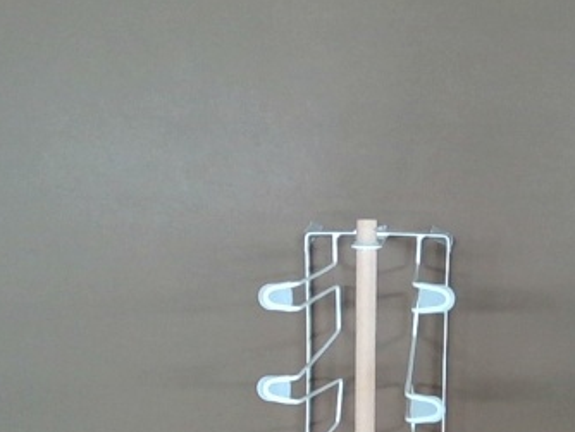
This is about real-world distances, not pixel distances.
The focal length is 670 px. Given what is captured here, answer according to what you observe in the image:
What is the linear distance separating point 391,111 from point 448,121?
0.05m

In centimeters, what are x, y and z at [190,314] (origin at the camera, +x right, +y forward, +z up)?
(-9.2, 65.3, -9.5)

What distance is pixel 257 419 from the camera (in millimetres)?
641

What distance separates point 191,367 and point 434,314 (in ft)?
0.79

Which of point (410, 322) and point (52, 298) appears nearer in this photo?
point (410, 322)

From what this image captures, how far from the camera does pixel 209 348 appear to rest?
65.0 cm

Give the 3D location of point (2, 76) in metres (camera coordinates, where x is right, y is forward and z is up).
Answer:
(-0.263, 0.686, 0.127)

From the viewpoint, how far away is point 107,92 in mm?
668

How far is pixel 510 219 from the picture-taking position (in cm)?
59.7

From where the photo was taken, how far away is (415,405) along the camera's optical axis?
0.45 m

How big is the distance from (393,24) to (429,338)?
0.29 m

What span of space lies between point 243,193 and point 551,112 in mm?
292

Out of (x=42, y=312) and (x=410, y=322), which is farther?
(x=42, y=312)

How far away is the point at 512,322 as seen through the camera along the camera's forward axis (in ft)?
1.95

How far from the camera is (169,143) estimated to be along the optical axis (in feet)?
2.15

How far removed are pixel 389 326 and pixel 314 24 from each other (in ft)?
0.93

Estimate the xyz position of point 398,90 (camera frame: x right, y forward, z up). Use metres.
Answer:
(0.102, 0.617, 0.114)

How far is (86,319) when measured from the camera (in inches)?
26.45

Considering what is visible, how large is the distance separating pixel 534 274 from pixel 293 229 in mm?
229

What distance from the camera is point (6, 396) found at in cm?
68.7

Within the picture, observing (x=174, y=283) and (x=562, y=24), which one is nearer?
(x=562, y=24)
